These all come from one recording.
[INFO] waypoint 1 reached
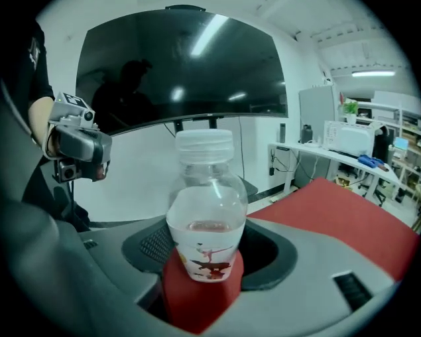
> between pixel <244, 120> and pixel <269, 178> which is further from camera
pixel <269, 178>
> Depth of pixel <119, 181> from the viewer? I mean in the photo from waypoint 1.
29.9 inches
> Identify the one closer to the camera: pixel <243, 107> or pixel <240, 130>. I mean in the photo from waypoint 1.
pixel <243, 107>
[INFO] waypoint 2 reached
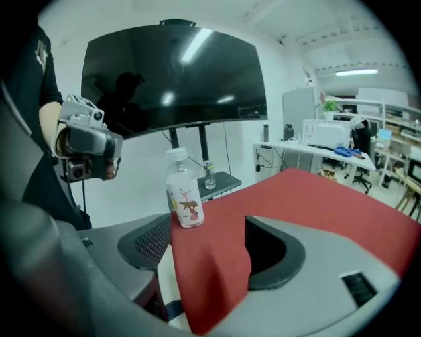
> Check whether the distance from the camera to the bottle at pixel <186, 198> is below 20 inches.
yes
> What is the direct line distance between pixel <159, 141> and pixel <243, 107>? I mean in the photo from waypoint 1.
26.4 inches
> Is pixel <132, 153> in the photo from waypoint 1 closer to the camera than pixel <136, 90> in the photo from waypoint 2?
no
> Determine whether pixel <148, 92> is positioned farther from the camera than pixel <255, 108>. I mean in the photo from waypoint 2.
no
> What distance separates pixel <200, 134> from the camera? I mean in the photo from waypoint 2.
27.2 inches
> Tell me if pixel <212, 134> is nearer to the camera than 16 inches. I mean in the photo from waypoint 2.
no
